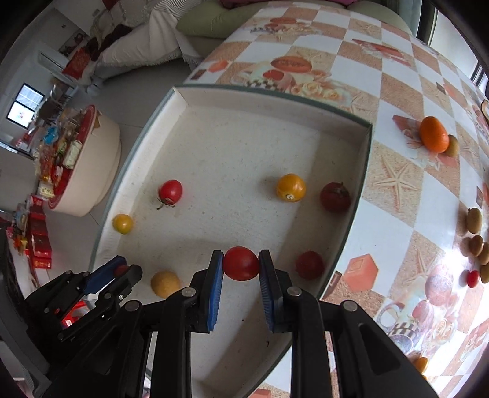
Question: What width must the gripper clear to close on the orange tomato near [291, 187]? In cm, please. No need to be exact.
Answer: 2 cm

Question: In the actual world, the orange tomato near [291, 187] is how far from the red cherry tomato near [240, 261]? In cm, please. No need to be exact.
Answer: 6 cm

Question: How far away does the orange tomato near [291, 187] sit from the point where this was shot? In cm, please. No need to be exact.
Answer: 13 cm

